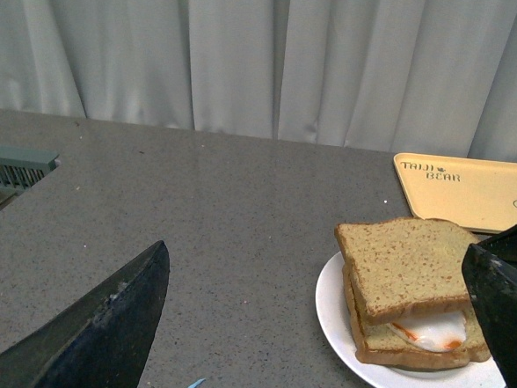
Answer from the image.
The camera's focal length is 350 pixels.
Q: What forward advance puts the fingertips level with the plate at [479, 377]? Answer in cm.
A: 10.8
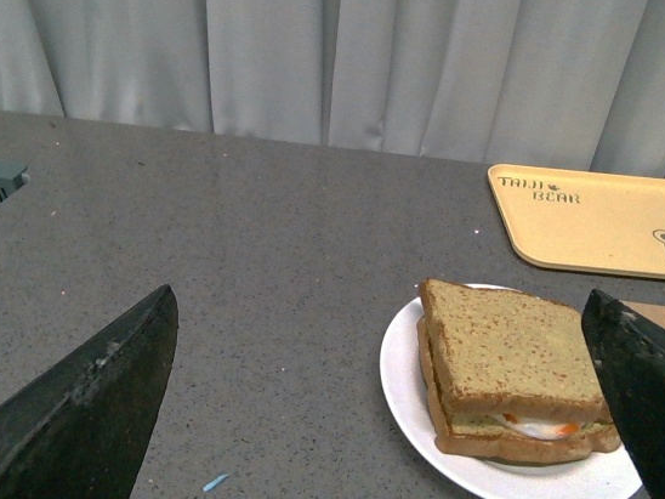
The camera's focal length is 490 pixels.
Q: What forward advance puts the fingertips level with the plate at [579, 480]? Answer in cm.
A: 10.5
